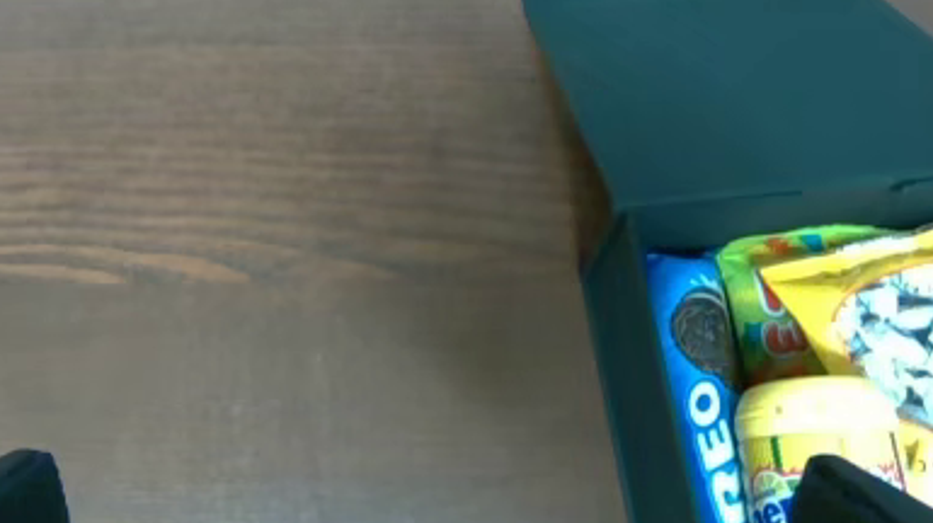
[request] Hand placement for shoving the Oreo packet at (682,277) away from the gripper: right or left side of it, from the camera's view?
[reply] left
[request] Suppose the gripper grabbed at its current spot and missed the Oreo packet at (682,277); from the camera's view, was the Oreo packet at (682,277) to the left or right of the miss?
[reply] right
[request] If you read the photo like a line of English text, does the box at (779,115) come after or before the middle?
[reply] after
